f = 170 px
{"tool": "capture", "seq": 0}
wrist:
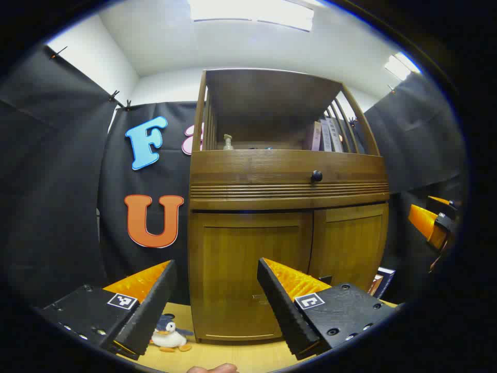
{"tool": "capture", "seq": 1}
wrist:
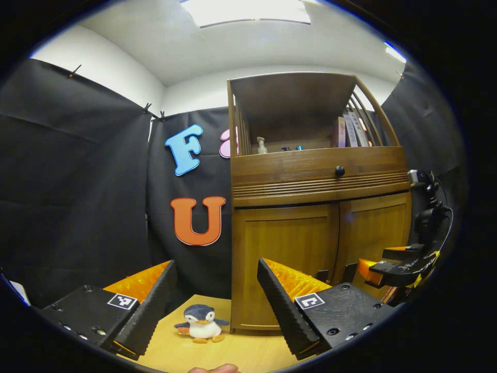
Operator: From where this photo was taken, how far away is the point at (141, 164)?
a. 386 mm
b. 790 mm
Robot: b
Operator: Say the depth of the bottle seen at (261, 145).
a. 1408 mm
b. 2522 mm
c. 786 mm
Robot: c
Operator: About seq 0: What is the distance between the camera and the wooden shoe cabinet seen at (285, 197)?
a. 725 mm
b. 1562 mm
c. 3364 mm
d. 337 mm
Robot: d
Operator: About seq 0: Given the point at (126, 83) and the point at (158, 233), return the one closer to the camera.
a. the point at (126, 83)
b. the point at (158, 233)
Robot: b
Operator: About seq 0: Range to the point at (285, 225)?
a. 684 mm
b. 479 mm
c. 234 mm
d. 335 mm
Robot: d
